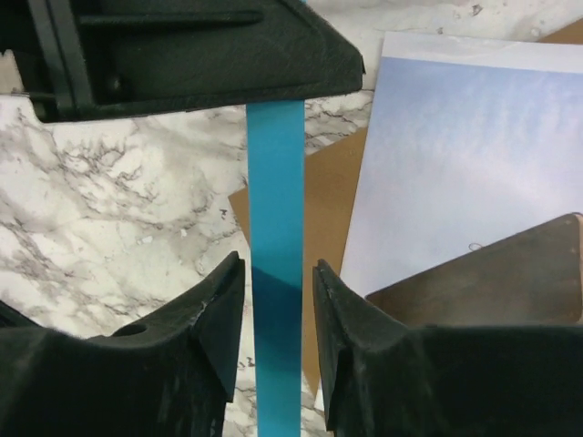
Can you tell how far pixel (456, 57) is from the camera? About 246 millimetres.
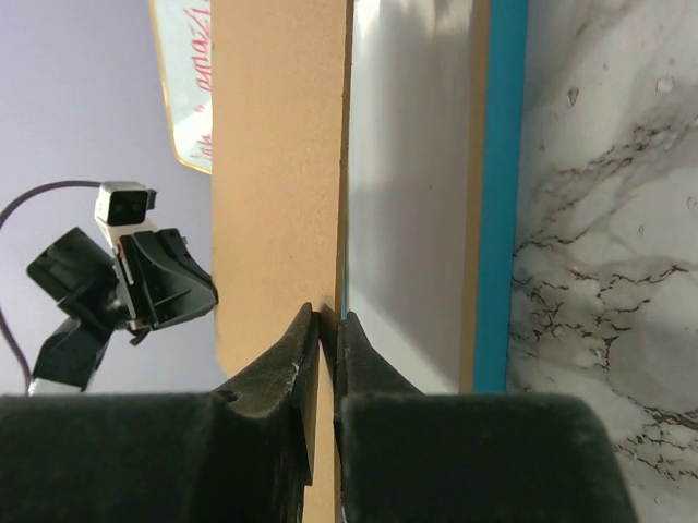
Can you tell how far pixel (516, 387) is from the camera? About 219 millimetres.
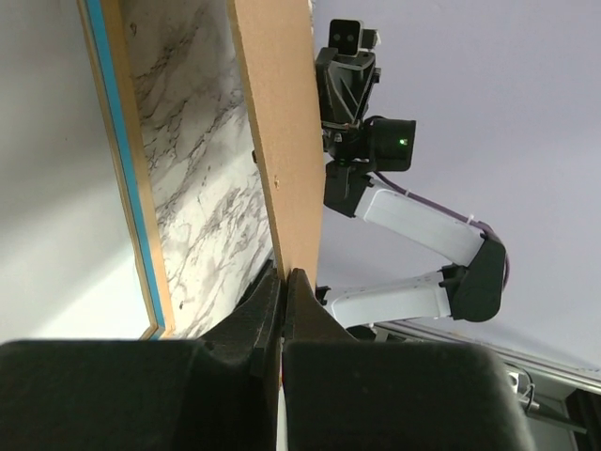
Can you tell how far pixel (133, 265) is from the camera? About 302 millimetres.
